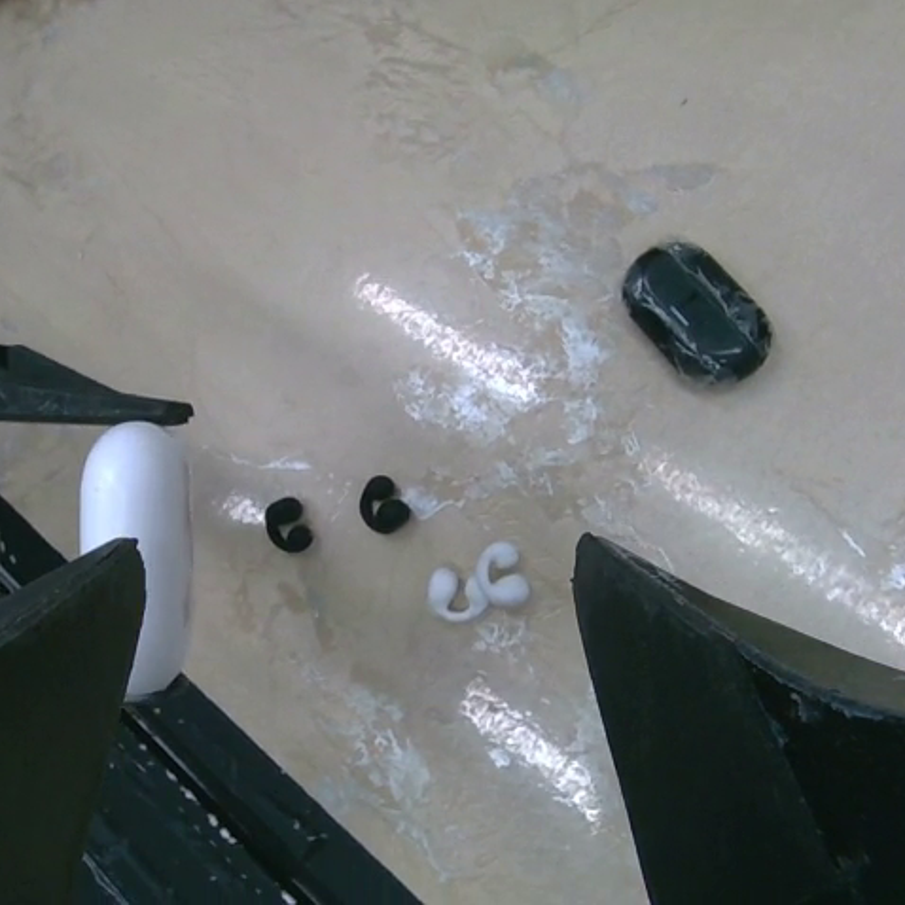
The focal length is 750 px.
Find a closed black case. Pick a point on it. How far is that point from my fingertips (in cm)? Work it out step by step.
Where the fingertips would meet: at (356, 551), depth ≈ 14.9 cm
Closed black case: at (697, 315), depth ≈ 29.5 cm
Ahead = object depth - fingertip depth = 29.5 - 14.9 = 14.6 cm
Right of the fingertips ≈ 13.5 cm
Down from the fingertips ≈ -7.6 cm
Distance = √(ahead² + right² + down²) = √(14.6² + 13.5² + (-7.6)²) = 21.3 cm
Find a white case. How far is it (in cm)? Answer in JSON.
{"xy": [137, 485], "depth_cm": 17.7}
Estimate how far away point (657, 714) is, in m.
0.105
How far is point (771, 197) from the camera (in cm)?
31.5
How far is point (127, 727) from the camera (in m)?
0.381
